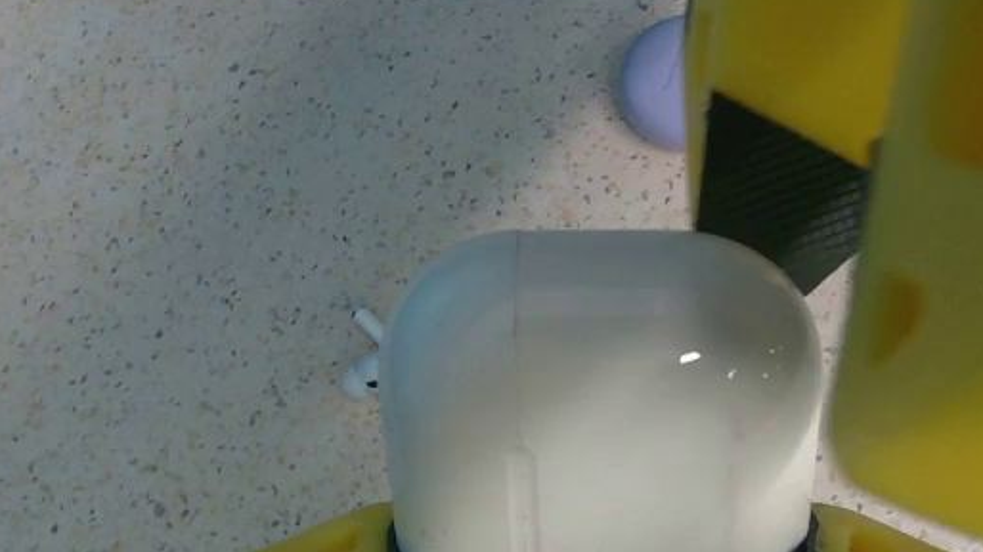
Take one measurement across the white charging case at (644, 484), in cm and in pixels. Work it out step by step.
True size ≈ 4.1 cm
Edges: (391, 484), (811, 484)
Apparent size = 811 - 391 = 420 px
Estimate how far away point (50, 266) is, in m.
0.29
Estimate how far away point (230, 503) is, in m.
0.25
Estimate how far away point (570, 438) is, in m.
0.07
